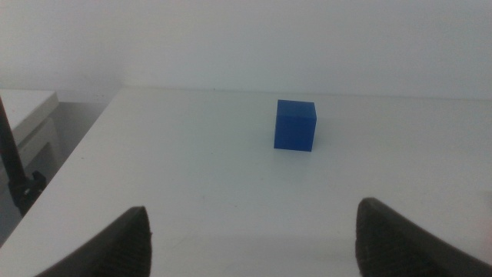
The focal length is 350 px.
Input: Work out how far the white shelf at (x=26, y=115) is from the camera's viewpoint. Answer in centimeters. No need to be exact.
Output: Roughly 54cm from the viewpoint.
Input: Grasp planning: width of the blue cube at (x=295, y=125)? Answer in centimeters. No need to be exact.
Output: About 5cm.
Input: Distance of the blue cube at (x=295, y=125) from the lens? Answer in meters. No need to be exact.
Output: That's 0.44m.
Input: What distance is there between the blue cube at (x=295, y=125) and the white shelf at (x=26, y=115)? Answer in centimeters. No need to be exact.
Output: 41cm
